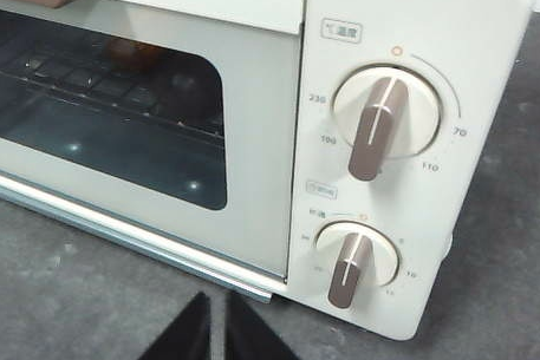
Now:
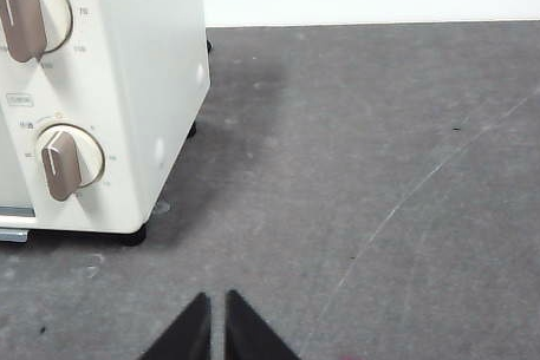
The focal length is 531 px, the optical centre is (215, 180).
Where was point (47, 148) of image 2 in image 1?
[347, 260]
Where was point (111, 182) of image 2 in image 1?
[397, 293]
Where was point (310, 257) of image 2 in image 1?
out of view
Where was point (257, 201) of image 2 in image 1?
[532, 303]
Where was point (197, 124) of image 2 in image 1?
hidden
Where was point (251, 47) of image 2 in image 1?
hidden
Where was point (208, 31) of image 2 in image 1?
hidden
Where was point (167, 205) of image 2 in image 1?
hidden
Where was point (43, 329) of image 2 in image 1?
out of view
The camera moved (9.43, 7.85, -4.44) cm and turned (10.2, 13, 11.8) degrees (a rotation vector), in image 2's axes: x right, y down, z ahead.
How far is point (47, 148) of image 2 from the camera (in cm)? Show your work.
In image 1: (347, 260)
Lens distortion: small
Corrected for the turn = (347, 260) rotated by (-10.2, -13, -11.8) degrees = (250, 339)
Disparity in x = 250 - 47 = 203 px
Pixels from centre = 250 - 215 = 35 px
Depth = (focal length · move right - pixels from centre · move ahead) / disparity = (531 · 9.43 - 35 · (-4.44)) / 203 = (5007.33 - (-155.4)) / 203 = 5162.73 / 203 = 25.4 cm
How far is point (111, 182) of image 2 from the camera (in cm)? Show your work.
In image 1: (397, 293)
Lens distortion: small
Corrected for the turn = (397, 293) rotated by (-10.2, -13, -11.8) degrees = (304, 359)
Disparity in x = 304 - 111 = 193 px
Pixels from centre = 304 - 215 = 89 px
Depth = (focal length · move right - pixels from centre · move ahead) / disparity = (531 · 9.43 - 89 · (-4.44)) / 193 = (5007.33 - (-395.16)) / 193 = 5402.49 / 193 = 28.0 cm
